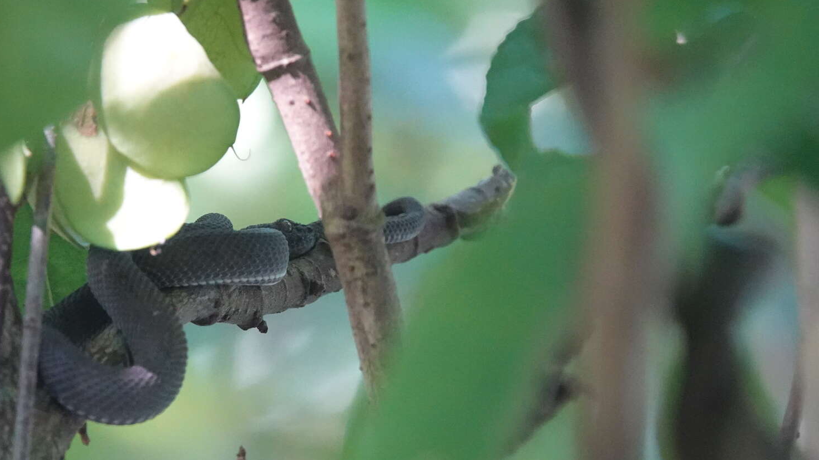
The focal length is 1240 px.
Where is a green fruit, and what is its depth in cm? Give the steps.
Location: (165, 98)
Edge pixels: (128, 20), (200, 172)
Span in the image = √((200 - 128)² + (172 - 20)²) = 168 px
Real span ≈ 7.1 cm
Distance = focal length × real span / span in the image = 1240 × 7.1 / 168 = 52.4 cm
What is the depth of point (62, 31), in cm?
33.2
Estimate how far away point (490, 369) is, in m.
0.320
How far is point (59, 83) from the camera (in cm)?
32.7
